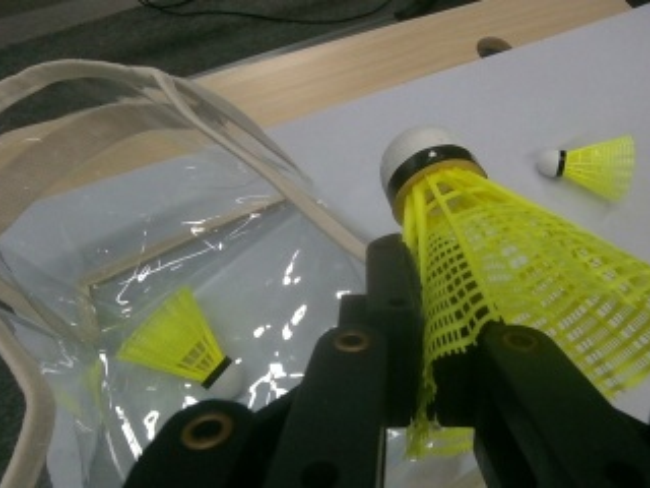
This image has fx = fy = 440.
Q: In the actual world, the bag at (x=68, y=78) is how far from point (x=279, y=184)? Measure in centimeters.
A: ~15.4 cm
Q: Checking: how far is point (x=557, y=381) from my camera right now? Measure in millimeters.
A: ~59 mm
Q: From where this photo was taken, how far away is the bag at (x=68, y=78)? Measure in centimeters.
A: ~25.1 cm
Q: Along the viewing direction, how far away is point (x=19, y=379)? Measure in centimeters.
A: ~15.7 cm
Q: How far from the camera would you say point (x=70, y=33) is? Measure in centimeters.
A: ~136.2 cm
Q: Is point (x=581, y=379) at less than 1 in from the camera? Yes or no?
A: no
